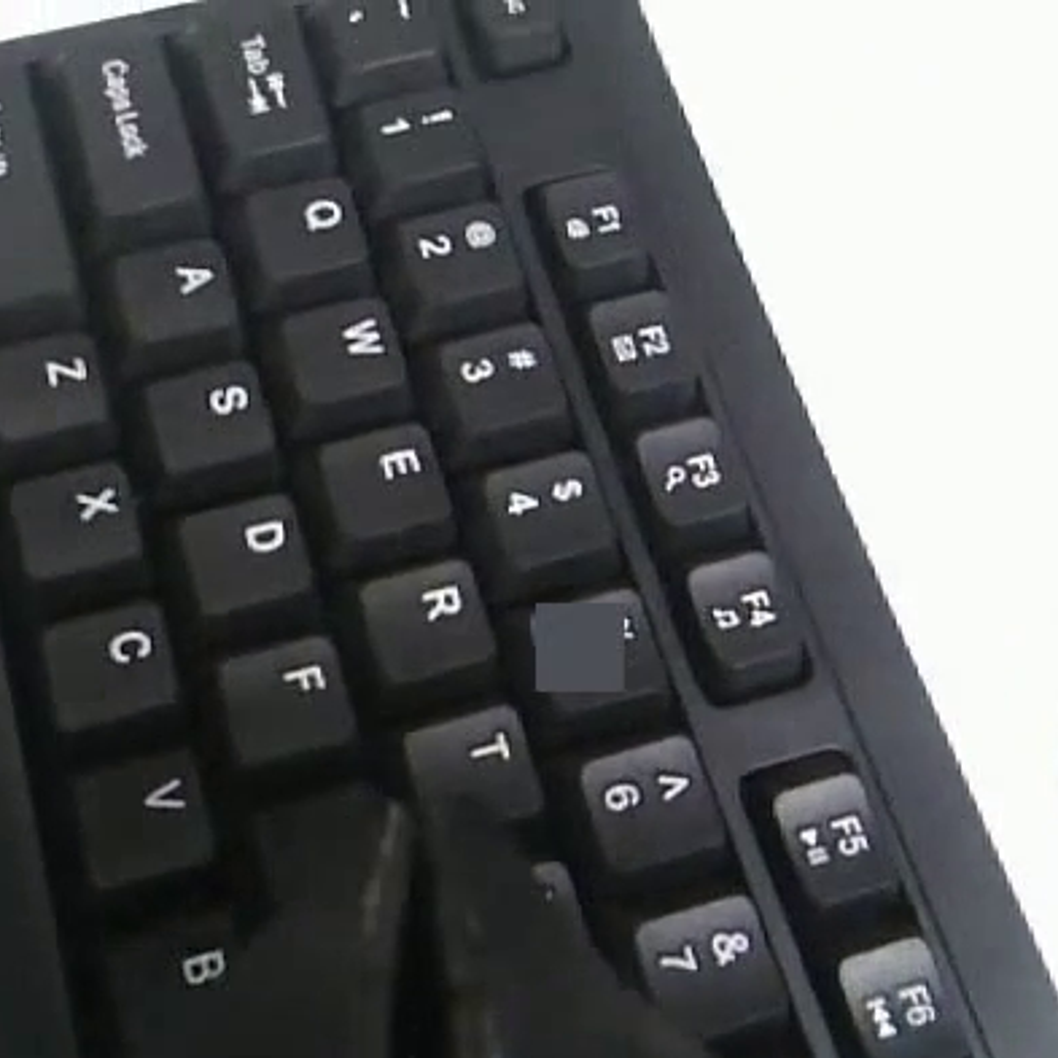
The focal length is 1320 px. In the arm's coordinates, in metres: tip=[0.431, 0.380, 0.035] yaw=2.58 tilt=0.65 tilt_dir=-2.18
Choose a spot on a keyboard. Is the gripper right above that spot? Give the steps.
Keyboard: pixel (230, 415)
Going straight down, the gripper lands at: (398, 968)
Error right in the picture ≈ -0.021 m
Error up in the picture ≈ 0.066 m
Picture right, in the arm's axes = (cos(yaw), sin(yaw)) = (cos(2.58), sin(2.58)) = (-0.846, 0.533)
Picture up, in the arm's axes = (-sin(yaw), cos(yaw)) = (-0.533, -0.846)
Move = error right * picture right + error up * picture up = -0.021 * (-0.846, 0.533) + 0.066 * (-0.533, -0.846) = (-0.017, -0.067) m
Target = tip + move = (0.431, 0.380) + (-0.017, -0.067) = (0.414, 0.313) m
Length of the move = sqrt((-0.017)^2 + (-0.067)^2) = 0.069 m
Lined up (within 0.02 m)? 0.069 >= 0.02, so no
